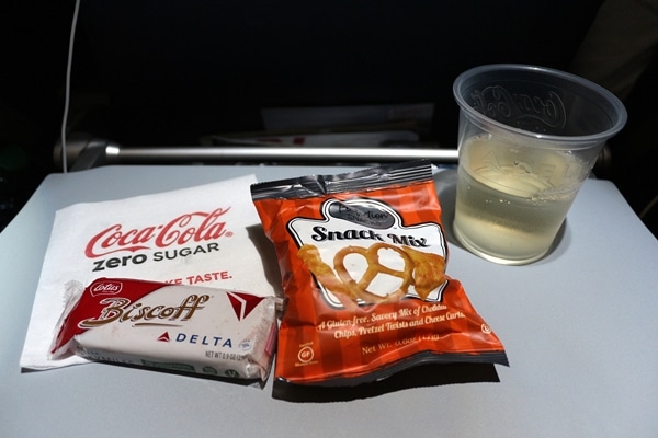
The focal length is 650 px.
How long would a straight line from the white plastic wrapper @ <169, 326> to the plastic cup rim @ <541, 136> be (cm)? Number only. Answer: 18.8
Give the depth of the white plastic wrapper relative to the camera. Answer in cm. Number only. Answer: 29.2
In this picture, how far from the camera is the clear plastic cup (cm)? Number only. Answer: 32.4
